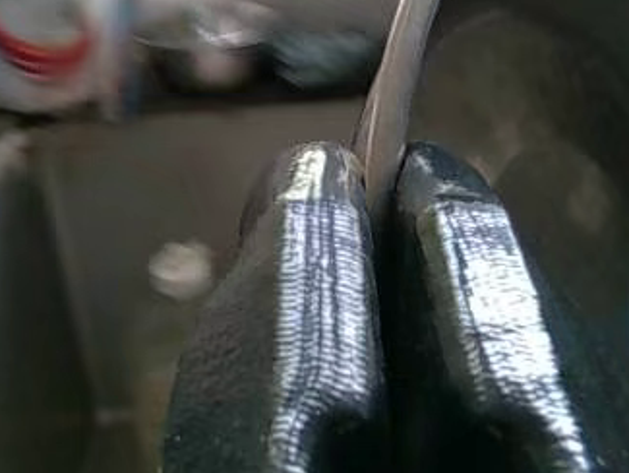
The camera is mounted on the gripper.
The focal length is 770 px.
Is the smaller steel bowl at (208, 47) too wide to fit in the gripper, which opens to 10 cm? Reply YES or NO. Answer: NO
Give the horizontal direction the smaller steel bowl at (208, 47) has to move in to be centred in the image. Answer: right
